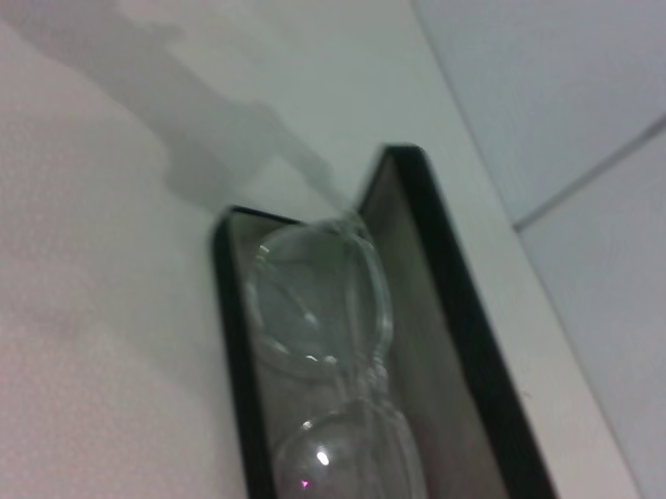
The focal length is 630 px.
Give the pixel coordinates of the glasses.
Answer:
(324,344)

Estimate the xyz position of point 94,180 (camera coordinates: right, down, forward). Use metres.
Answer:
(-0.106, -0.031, 0.273)

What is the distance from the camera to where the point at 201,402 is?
246mm

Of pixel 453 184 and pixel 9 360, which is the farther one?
pixel 453 184

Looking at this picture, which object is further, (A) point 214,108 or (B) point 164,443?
(A) point 214,108

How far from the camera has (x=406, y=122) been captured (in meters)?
0.518

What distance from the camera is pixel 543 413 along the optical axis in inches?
15.84

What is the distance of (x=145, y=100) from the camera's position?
325 mm

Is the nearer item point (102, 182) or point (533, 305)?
point (102, 182)

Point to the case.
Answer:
(234, 355)

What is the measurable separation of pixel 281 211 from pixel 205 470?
0.502ft

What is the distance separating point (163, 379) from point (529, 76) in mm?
404

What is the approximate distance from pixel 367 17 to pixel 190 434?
1.551ft

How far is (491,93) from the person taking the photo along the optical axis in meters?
0.551

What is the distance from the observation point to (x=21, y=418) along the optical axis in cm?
20.0

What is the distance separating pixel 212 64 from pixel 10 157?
0.528 feet

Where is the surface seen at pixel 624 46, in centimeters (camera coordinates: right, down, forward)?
(20.2, -14.6, 45.1)

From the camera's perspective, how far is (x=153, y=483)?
0.713 feet

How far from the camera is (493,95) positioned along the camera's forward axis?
0.549m
